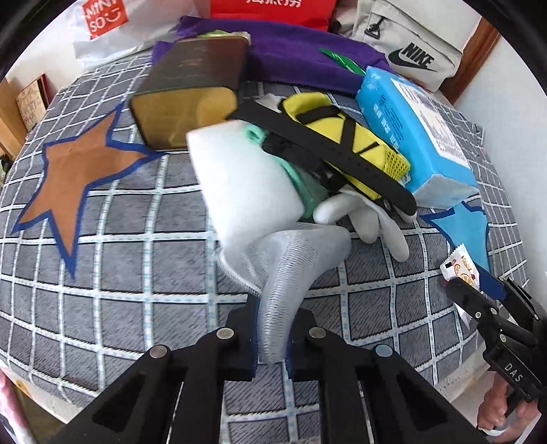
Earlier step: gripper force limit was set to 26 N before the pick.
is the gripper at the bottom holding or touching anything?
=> The black gripper at the bottom seems to have the crumpled translucent white piece between its jaws.
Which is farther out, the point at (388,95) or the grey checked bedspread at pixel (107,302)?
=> The point at (388,95)
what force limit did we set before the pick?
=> 26 N
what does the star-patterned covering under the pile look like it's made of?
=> It looks like woven or quilted fabric.
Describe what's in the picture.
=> A wrist or gripper camera view of a grey checked bedspread with star patches, holding a pile of mixed items including a blue and white box, a yellow and black item and a crumpled translucent white piece, with bags at the far end.
